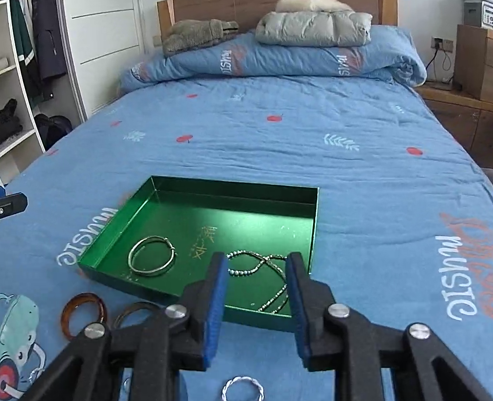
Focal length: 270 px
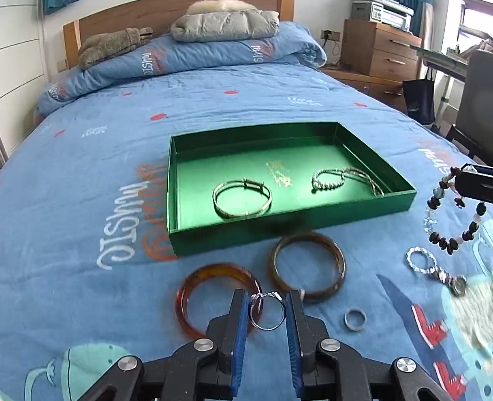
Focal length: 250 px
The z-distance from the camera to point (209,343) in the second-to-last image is 72 mm.
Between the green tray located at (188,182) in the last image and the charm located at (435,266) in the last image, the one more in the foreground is the charm.
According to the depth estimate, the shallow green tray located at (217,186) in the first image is 447 mm from the camera.
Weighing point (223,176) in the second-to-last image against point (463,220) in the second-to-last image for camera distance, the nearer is point (463,220) in the second-to-last image.
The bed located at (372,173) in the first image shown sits 483 mm from the camera.
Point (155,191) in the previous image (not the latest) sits 486 mm from the camera.
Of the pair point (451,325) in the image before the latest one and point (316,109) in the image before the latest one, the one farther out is point (316,109) in the image before the latest one.
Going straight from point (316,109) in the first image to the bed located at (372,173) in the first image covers 367 mm.
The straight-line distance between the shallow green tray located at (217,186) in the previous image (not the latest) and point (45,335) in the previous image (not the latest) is 361 mm.
